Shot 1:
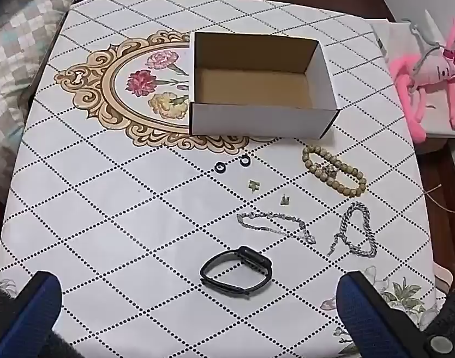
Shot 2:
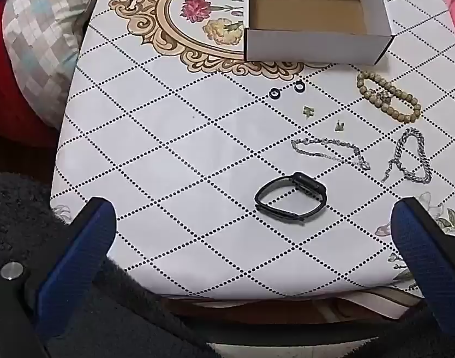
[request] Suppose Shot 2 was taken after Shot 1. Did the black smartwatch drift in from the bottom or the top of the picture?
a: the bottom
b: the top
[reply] a
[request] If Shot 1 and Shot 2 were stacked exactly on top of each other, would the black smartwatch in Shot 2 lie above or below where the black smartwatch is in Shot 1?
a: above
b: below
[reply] a
